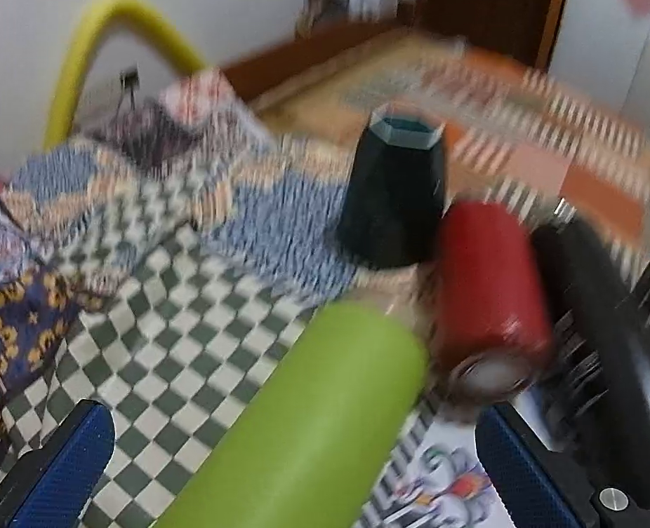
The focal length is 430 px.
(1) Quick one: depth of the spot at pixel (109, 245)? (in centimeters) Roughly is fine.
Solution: 32
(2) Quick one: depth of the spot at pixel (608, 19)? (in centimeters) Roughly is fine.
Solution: 138
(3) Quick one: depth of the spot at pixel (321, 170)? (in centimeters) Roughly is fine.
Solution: 36
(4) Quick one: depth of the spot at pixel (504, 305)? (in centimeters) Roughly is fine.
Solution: 19
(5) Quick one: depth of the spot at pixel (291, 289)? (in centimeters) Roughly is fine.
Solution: 27
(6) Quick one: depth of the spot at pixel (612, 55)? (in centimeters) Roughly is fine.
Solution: 147
